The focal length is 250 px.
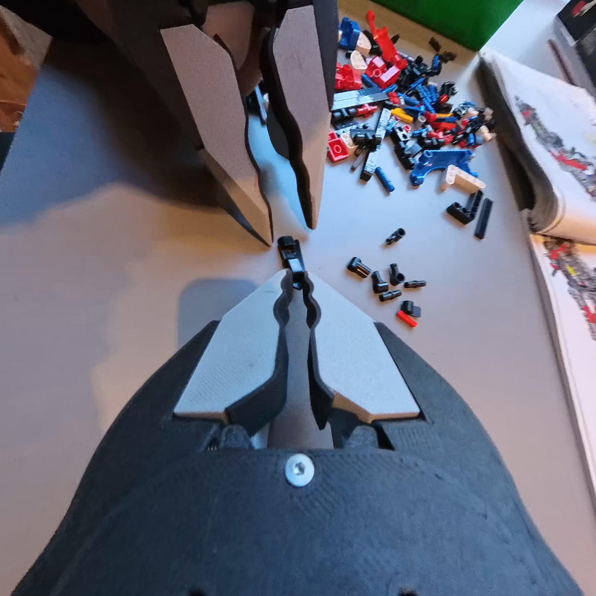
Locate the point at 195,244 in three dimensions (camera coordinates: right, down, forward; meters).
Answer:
(-0.063, -0.033, 0.154)

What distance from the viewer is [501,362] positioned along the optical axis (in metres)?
0.185

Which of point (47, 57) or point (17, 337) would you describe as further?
point (47, 57)

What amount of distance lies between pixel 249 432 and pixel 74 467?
99mm

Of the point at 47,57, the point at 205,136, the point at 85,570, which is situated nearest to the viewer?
the point at 85,570

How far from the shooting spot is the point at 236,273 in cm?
15.5

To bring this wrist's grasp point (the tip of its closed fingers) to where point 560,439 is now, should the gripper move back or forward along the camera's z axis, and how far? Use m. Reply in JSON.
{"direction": "forward", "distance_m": 0.025}

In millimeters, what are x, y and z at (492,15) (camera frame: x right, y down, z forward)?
(219, -318, 282)

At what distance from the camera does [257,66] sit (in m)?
0.144

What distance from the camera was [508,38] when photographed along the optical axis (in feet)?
1.165

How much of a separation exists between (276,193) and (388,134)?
12.8cm

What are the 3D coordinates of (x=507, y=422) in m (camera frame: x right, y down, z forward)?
(0.143, 0.085, 0.171)

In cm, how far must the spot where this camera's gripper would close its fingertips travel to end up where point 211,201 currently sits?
7.6

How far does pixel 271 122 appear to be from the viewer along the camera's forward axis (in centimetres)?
16.4

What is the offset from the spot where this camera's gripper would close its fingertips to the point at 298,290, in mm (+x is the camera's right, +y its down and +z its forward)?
(1, 10, -21)

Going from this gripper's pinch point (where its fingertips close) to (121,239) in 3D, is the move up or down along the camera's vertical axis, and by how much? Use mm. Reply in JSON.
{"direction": "up", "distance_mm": 19}

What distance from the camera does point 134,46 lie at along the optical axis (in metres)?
0.096

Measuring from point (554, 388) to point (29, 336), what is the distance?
33.5 cm

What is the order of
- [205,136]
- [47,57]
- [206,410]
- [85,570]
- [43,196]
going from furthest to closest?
[47,57] → [43,196] → [205,136] → [206,410] → [85,570]

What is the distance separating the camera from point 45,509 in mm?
103

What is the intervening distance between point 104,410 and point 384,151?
269 millimetres

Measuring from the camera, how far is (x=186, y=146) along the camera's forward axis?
0.173m

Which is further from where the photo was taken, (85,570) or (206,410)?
(206,410)

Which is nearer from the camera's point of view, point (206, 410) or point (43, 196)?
point (206, 410)

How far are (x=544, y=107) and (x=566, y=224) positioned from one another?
0.192 metres

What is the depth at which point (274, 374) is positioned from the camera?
7.4cm

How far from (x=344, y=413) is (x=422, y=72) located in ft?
1.119
